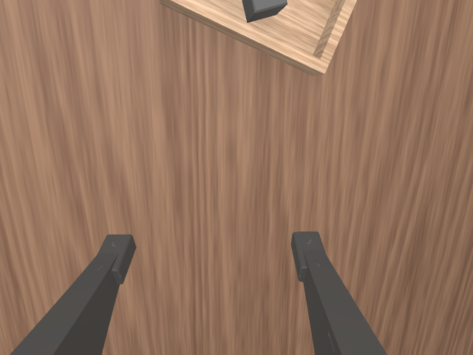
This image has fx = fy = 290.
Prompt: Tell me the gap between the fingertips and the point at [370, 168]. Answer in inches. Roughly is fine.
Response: 8 inches

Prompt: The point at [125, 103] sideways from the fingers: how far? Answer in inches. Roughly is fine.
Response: Left: 3 inches

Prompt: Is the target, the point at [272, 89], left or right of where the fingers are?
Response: Right

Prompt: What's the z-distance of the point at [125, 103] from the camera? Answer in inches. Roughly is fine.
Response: 9 inches

